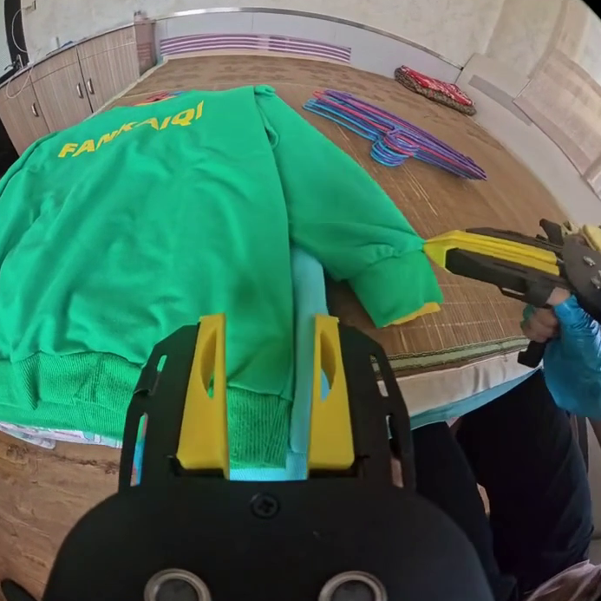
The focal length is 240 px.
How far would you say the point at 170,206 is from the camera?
0.905 feet

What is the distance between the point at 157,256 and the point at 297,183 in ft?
0.620

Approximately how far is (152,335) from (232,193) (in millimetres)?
185

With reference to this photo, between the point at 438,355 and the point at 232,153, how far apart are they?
1.217 ft

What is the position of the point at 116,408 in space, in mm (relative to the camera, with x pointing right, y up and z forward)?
(-170, -100, 173)

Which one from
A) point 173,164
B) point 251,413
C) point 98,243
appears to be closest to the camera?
point 251,413

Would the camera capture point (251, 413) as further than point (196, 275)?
No

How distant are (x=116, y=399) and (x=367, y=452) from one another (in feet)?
0.747

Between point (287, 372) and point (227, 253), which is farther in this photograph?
point (227, 253)

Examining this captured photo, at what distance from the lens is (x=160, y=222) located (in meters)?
0.264

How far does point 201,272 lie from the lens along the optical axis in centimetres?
23.3

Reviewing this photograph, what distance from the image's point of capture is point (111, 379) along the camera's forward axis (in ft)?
0.596

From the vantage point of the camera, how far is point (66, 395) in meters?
0.162

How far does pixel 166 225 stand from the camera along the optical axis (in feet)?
0.857

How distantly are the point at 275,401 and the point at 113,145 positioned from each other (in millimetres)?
489

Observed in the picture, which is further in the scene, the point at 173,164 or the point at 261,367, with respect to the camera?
the point at 173,164

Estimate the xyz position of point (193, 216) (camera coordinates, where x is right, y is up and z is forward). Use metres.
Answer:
(-0.125, 0.102, 0.266)

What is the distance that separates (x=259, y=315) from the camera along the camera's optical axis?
0.210 metres

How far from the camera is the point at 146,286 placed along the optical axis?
220 millimetres

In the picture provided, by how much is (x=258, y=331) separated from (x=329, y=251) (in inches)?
4.27

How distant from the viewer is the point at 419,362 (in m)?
0.261

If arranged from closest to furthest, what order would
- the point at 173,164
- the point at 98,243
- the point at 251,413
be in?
the point at 251,413 < the point at 98,243 < the point at 173,164

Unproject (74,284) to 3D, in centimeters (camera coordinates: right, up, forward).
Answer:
(-23.8, 2.0, 18.8)
